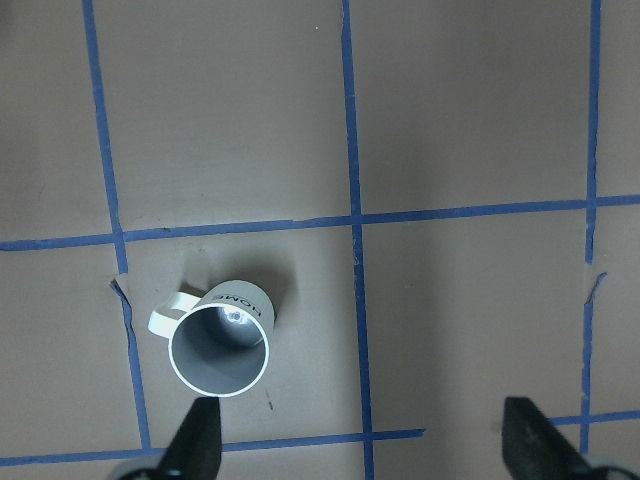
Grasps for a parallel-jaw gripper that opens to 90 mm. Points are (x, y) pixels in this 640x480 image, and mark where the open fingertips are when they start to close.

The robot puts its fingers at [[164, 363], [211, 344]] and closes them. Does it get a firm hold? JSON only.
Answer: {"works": true}

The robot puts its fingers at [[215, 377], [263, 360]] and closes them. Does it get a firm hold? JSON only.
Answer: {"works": false, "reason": "too_narrow"}

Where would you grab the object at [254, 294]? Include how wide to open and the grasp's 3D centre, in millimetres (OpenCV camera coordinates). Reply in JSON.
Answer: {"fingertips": [[217, 282], [223, 310]], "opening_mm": 26, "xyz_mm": [-94, 52, 418]}

